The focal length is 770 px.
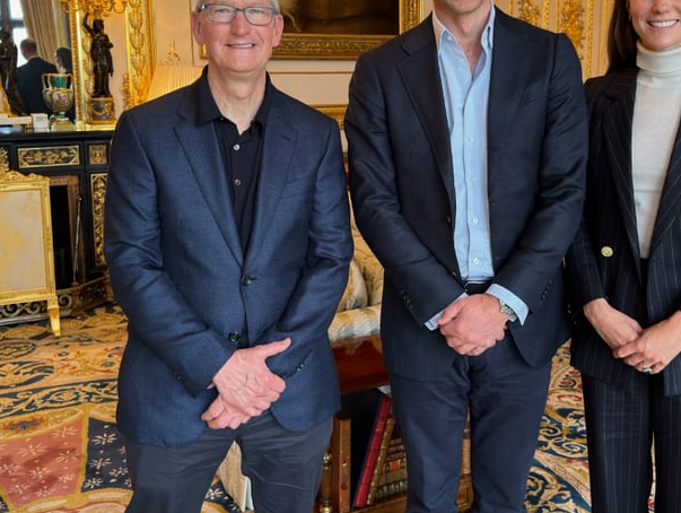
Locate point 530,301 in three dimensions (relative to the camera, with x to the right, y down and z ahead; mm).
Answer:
(402, 93, 1612)

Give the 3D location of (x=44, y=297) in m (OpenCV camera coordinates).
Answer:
(-1.70, 0.23, 4.60)

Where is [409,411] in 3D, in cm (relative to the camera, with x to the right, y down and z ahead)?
(16, 35, 175)

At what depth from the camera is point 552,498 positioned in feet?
8.87

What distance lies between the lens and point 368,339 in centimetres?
262

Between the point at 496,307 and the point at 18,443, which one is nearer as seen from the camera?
the point at 496,307

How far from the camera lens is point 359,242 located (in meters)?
3.56

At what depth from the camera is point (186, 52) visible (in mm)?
5347

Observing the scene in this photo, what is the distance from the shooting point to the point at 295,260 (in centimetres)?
165

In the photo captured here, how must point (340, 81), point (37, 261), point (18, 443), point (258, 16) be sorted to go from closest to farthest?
point (258, 16)
point (18, 443)
point (37, 261)
point (340, 81)

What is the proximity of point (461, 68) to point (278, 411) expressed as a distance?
2.75 ft

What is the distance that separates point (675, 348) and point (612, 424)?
0.25 meters

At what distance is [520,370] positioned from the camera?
1.69 meters

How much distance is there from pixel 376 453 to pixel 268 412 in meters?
0.80

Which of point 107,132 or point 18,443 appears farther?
point 107,132

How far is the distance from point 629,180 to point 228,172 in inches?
33.6

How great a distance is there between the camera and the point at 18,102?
4.94m

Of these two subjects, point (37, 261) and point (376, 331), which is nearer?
point (376, 331)

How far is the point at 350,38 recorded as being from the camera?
5.78 metres

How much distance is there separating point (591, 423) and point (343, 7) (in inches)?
182

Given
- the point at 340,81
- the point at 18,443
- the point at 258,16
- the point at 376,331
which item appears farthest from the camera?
the point at 340,81

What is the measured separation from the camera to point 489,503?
178cm

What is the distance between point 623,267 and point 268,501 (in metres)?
0.92
